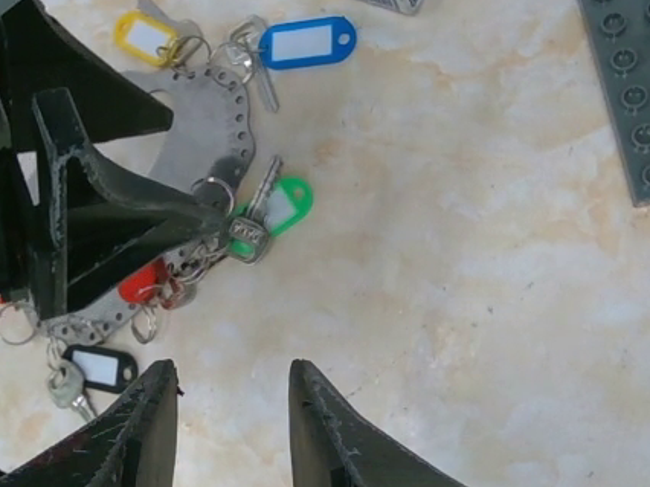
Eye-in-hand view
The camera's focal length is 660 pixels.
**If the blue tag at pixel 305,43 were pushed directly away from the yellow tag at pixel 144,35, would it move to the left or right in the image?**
right

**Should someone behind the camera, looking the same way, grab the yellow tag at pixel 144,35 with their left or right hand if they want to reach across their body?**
right

